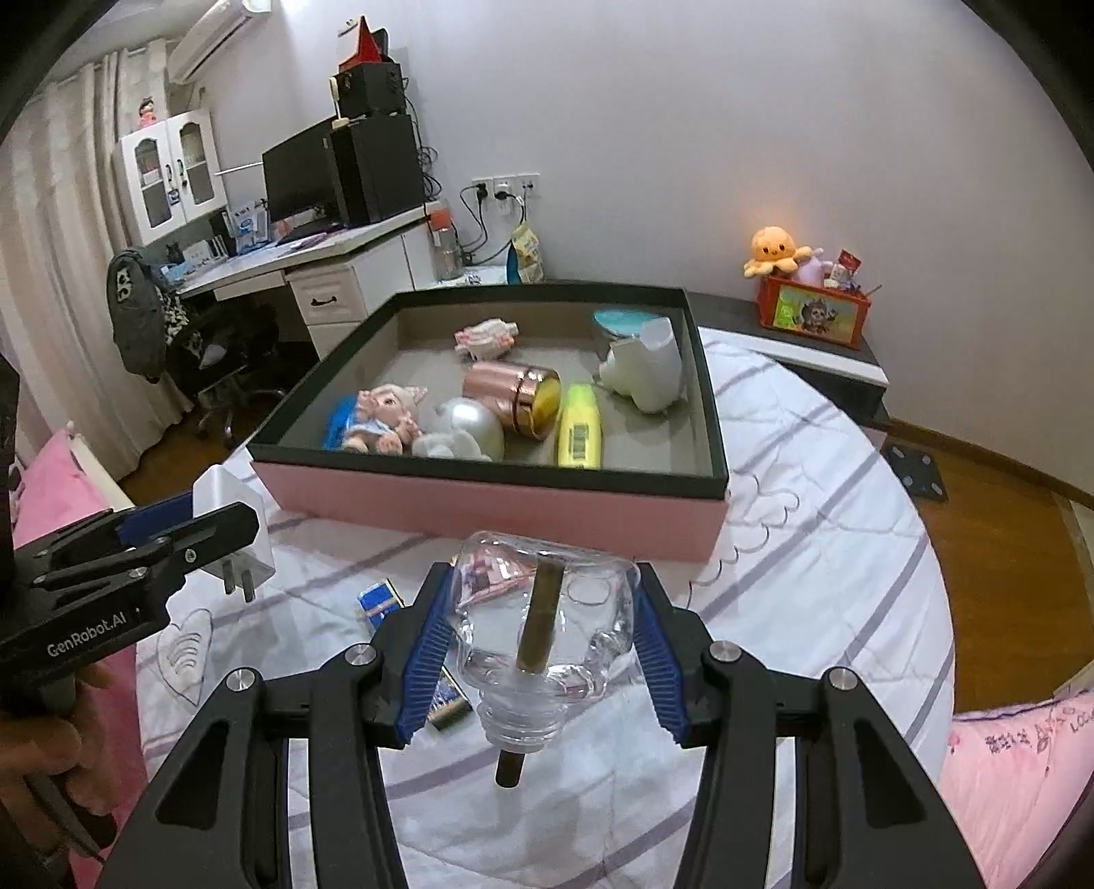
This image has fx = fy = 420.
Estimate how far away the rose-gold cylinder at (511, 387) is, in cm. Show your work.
Physical size: about 4.0 cm
Endpoints: (504, 426), (516, 364)
Size in pixels = sqrt((516 - 504)^2 + (426 - 364)^2) = 63 px
Distance from the camera = focal length * physical size / size in pixels = 420 * 4.0 / 63 = 26.7 cm
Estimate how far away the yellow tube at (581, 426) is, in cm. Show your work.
Physical size: about 2.6 cm
Endpoints: (559, 425), (601, 427)
Size in pixels = sqrt((601 - 559)^2 + (427 - 425)^2) = 42 px
Distance from the camera = focal length * physical size / size in pixels = 420 * 2.6 / 42 = 26.0 cm
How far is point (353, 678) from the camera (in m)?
0.066
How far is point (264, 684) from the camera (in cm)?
6.3
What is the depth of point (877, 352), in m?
1.069
